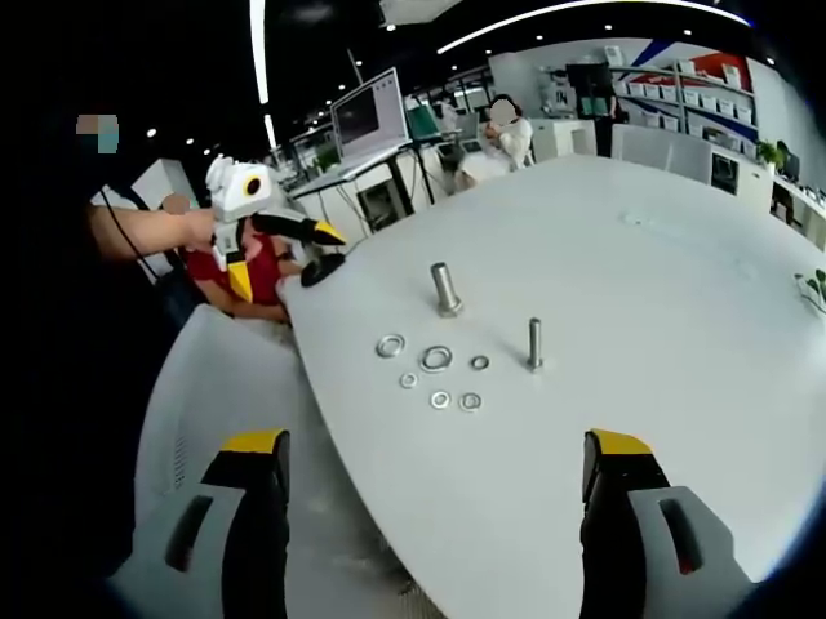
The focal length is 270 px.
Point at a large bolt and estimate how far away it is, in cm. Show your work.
Position in the image: (448, 289)
Endpoints: (440, 261), (452, 316)
Apparent size = √((452 - 440)² + (316 - 261)²) = 56 px
Physical size ≈ 7.0 cm
Distance from the camera = focal length × physical size / apparent size = 270 × 7.0 / 56 = 33.8 cm
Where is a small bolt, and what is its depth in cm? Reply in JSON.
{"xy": [533, 346], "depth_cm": 22.8}
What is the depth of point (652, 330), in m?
0.221
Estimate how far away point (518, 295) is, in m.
0.332
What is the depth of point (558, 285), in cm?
32.4
